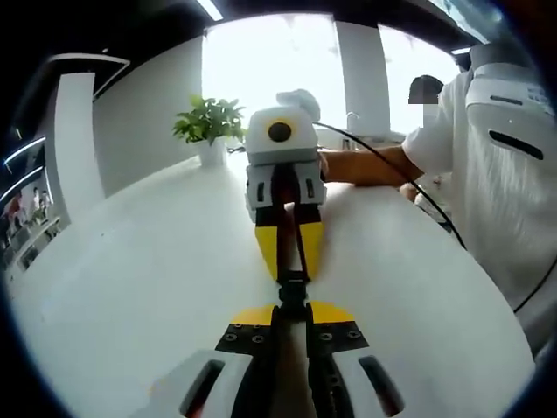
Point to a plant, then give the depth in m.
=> x=208, y=121, 0.709m
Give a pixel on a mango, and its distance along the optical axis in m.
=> The camera can't see the mango from here.
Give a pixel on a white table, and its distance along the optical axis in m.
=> x=138, y=288, 0.145m
